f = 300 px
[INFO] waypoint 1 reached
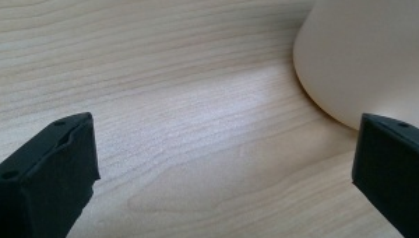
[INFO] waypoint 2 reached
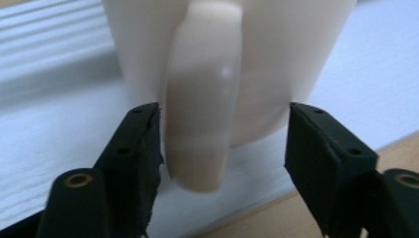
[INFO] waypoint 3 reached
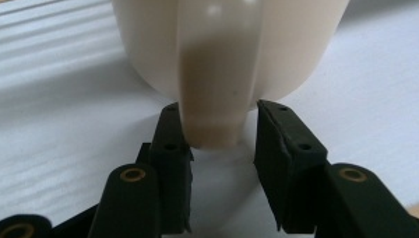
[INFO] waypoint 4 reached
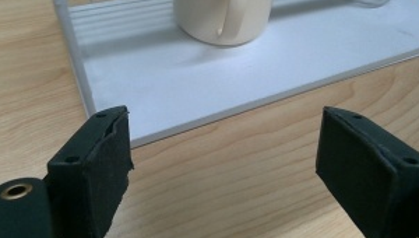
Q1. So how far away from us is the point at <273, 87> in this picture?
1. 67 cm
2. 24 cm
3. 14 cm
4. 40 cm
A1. 2. 24 cm

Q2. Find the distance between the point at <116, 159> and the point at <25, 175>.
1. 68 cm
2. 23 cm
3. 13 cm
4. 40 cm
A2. 3. 13 cm

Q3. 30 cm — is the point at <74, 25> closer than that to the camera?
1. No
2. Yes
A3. 2. Yes

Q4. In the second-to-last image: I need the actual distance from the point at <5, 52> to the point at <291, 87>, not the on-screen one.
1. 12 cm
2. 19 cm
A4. 1. 12 cm

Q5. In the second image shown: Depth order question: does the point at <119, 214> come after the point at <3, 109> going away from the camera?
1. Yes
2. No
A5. 2. No

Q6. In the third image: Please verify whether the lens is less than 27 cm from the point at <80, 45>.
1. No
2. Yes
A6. 2. Yes

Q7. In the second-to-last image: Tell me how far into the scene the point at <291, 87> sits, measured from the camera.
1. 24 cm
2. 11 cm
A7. 2. 11 cm

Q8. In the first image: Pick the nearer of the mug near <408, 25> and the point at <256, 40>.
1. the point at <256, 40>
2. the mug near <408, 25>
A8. 2. the mug near <408, 25>

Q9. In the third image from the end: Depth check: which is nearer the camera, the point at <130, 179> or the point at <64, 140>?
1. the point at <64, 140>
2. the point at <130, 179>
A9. 2. the point at <130, 179>

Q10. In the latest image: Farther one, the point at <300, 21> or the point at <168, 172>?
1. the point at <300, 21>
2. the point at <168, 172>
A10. 1. the point at <300, 21>

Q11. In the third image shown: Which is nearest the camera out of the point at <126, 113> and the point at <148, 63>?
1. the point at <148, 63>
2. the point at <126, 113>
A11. 1. the point at <148, 63>

